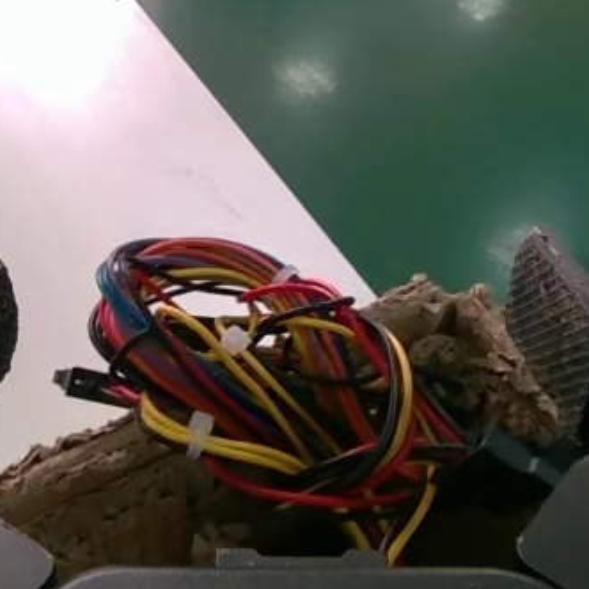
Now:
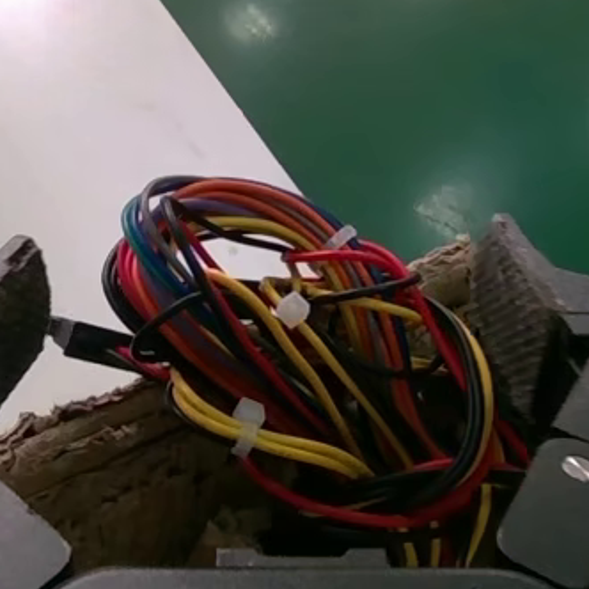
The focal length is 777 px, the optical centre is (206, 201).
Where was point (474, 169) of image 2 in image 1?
[532, 208]
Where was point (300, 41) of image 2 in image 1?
[346, 94]
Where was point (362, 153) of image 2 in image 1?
[416, 200]
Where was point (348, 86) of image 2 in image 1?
[397, 134]
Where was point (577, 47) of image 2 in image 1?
out of view
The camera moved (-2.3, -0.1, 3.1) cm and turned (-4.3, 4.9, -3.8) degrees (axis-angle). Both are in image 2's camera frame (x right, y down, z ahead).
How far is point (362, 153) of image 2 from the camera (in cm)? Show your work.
Same point in image 1: (416, 200)
Lens distortion: small
Corrected for the turn = (416, 200) rotated by (4.3, -4.9, 3.8) degrees = (348, 154)
Shift in x = 348 - 362 = -14 px
Pixels from centre = 348 - 206 = 142 px
Depth = (focal length · move right - pixels from centre · move ahead) / shift = (777 · (-2.3) - 142 · 3.1) / (-14) = (-1787.1 - 440.2) / (-14) = -2227.3 / (-14) = 159.1 cm
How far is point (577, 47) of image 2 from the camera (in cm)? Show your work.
Same point in image 1: out of view, so can't triangulate
Estimated depth ≈ 192.4 cm
